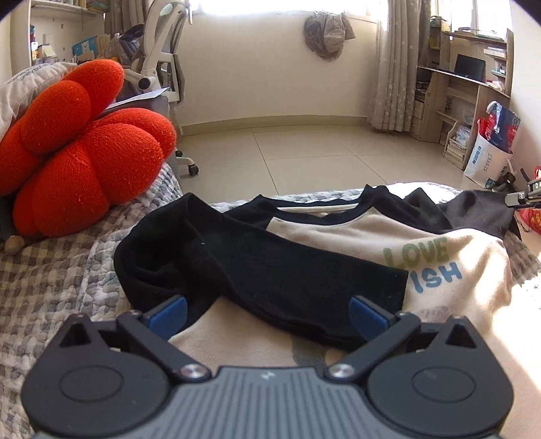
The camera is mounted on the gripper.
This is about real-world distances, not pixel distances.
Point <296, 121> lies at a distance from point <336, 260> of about 210cm.
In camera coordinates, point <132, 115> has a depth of 37cm.
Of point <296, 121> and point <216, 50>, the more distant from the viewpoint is point <296, 121>.
